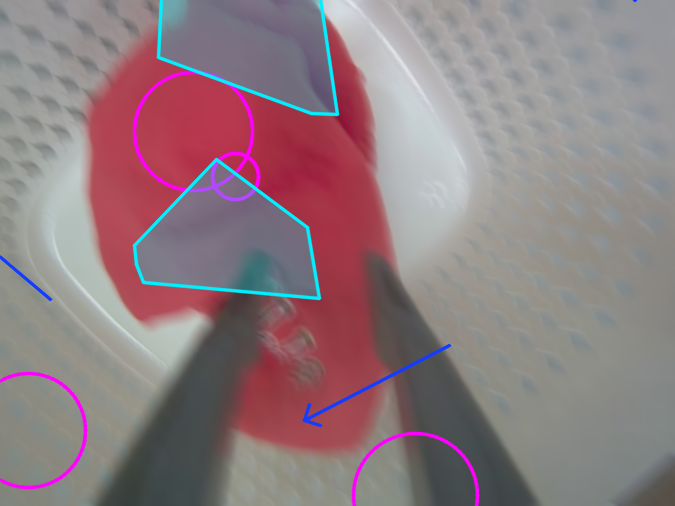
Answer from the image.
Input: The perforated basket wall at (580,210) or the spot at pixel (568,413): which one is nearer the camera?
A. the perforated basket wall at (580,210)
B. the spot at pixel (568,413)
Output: B
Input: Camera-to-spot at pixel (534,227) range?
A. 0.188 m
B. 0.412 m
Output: A
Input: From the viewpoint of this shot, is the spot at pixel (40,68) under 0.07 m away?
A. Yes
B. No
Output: B
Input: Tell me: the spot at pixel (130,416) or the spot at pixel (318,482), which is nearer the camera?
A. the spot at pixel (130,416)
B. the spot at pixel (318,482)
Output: B
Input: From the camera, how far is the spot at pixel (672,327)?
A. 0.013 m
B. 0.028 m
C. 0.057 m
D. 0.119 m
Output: D
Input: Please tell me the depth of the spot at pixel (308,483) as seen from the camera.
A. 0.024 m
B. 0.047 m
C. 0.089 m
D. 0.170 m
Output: D
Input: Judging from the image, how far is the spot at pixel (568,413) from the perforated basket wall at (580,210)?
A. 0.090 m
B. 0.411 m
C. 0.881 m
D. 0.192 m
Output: A
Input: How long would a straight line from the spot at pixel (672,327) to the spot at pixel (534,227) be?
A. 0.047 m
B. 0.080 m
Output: B
